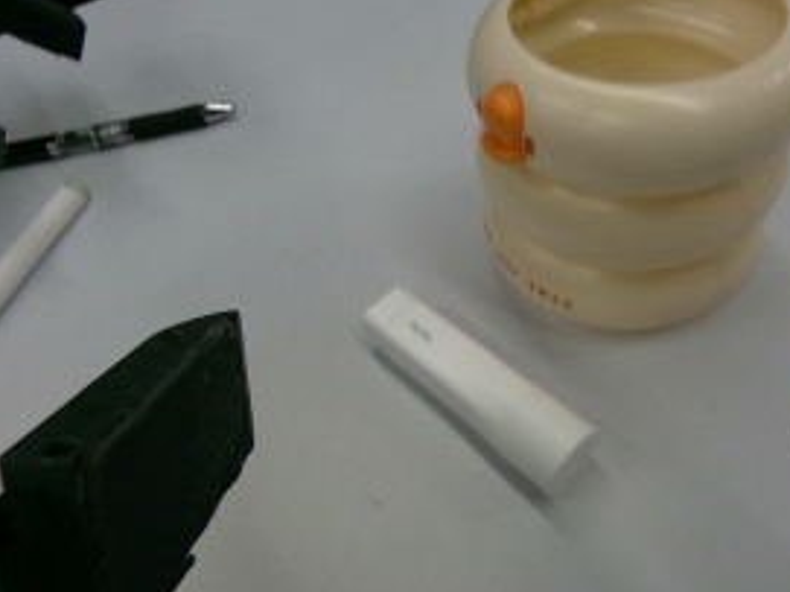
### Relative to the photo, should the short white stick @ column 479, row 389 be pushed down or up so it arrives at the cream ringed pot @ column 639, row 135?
up

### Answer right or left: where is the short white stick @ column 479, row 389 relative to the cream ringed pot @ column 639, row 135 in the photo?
left

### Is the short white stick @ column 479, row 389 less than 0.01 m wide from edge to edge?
no

